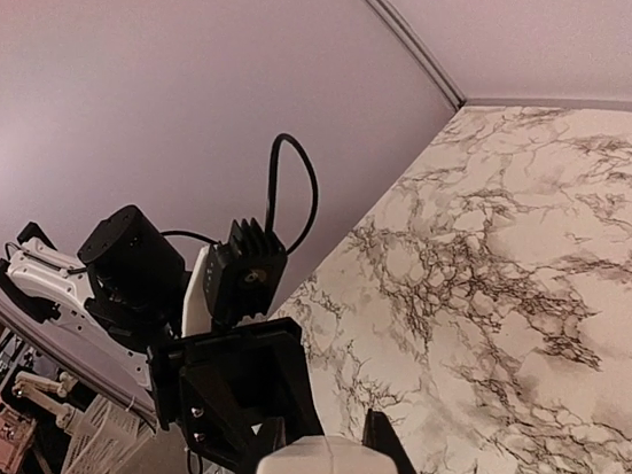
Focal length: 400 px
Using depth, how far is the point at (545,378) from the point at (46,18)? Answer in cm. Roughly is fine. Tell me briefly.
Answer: The real-world distance between the point at (545,378) and the point at (46,18) is approximately 93 cm.
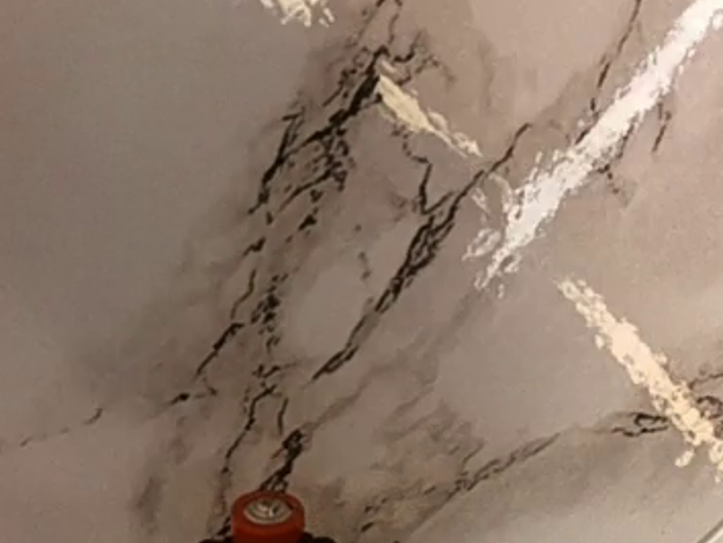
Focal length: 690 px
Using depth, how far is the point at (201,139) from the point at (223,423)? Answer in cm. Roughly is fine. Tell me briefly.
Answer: The real-world distance between the point at (201,139) and the point at (223,423) is approximately 4 cm.
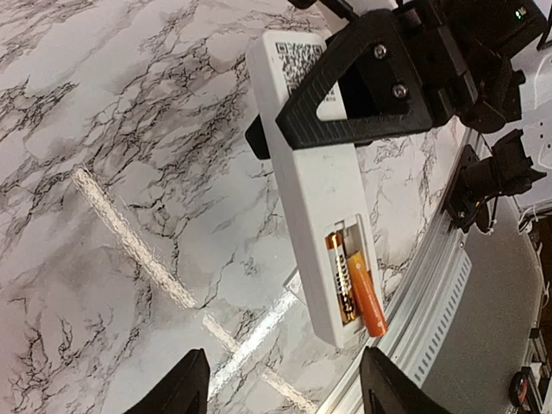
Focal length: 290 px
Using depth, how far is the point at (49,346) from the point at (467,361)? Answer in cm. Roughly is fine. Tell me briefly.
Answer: The real-world distance between the point at (49,346) and the point at (467,361) is approximately 52 cm.
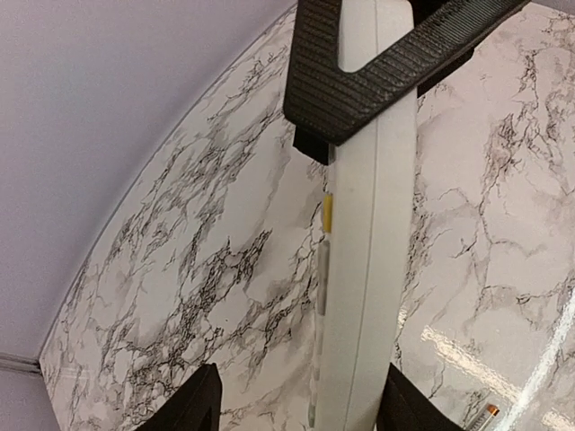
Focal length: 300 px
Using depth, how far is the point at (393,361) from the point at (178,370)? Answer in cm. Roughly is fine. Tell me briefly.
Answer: The real-world distance between the point at (393,361) and the point at (178,370) is approximately 24 cm.
